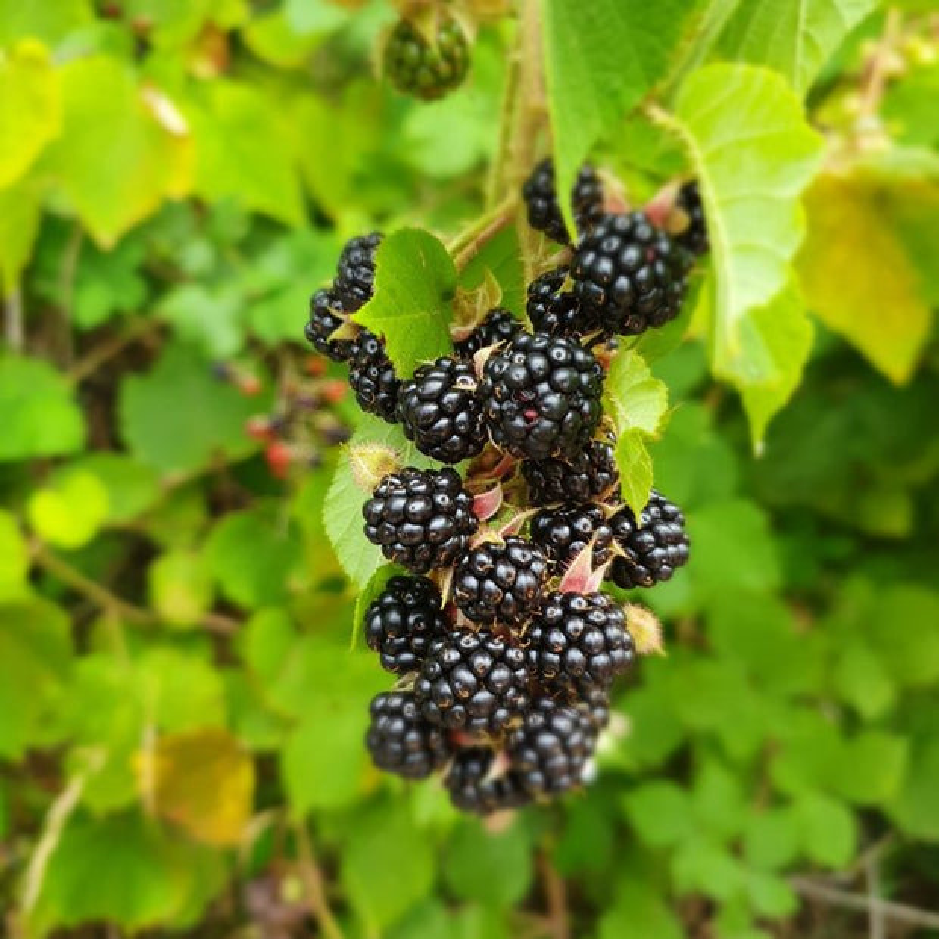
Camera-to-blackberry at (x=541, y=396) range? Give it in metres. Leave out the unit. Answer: 0.184
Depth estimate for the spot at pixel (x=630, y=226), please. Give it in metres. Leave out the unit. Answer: 0.212
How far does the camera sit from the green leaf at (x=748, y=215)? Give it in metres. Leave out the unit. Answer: 0.204
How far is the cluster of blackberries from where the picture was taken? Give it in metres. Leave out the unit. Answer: 0.197
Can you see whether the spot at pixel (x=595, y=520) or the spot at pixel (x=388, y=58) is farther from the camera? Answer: spot at pixel (x=388, y=58)
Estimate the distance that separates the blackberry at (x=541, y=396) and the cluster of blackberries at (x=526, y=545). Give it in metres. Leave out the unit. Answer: 0.024
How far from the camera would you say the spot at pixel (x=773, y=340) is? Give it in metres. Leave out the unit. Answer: 0.230
